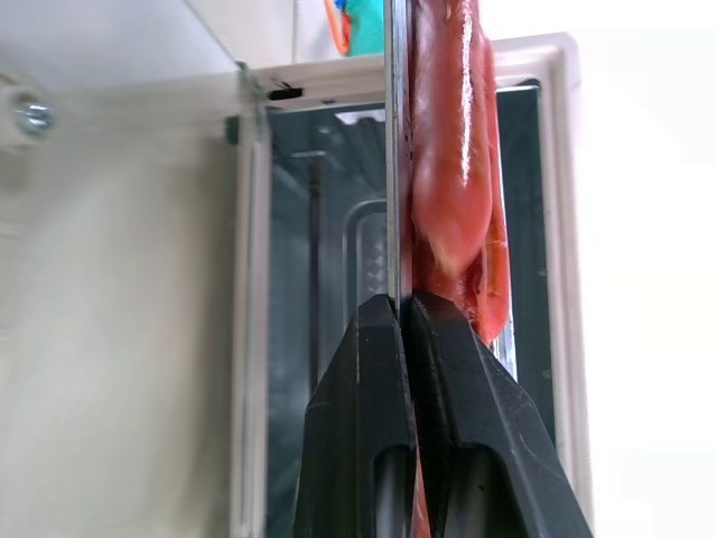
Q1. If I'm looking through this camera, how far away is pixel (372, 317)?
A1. 8 cm.

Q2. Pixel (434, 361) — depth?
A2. 7 cm.

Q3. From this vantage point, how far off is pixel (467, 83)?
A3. 10 cm.

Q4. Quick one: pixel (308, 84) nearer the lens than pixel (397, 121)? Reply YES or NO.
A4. NO.

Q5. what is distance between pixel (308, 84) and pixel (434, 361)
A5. 21 cm.

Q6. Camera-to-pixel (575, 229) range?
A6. 19 cm.

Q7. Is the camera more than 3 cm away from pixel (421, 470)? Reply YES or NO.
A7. YES.

